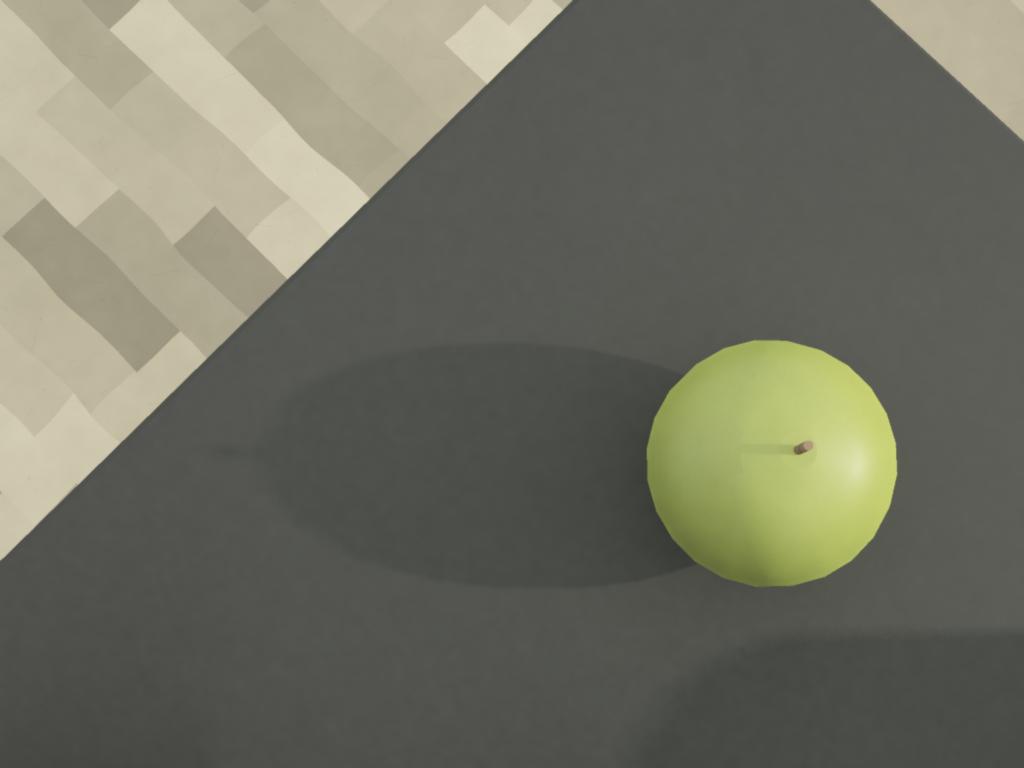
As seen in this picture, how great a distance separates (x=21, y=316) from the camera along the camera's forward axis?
1.239 meters

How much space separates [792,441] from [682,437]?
0.028m

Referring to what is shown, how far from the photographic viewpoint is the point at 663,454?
0.414 metres

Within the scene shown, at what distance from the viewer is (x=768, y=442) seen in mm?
398

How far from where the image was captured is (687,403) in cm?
41.2

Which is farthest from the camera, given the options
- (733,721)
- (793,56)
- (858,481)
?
(793,56)

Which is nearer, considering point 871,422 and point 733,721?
point 871,422

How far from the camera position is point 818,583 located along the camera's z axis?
0.454 meters

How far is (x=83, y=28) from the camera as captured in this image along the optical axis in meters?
1.278

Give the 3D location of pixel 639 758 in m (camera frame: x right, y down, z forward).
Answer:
(0.036, 0.104, 0.443)

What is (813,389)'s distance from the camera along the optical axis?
404 mm

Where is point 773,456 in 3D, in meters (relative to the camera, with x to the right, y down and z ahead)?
(0.065, 0.018, 0.397)

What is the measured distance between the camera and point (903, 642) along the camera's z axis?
1.486 feet

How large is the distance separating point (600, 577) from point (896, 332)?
114 mm

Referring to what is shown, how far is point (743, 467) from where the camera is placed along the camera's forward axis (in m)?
0.398

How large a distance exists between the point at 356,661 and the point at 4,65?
96.2cm

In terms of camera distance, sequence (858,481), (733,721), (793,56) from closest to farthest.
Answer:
(858,481) < (733,721) < (793,56)

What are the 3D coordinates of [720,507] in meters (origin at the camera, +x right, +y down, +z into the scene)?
(0.053, 0.031, 0.401)

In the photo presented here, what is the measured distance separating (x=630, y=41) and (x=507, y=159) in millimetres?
52

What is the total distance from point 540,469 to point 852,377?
0.093 meters

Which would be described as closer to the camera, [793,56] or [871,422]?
[871,422]
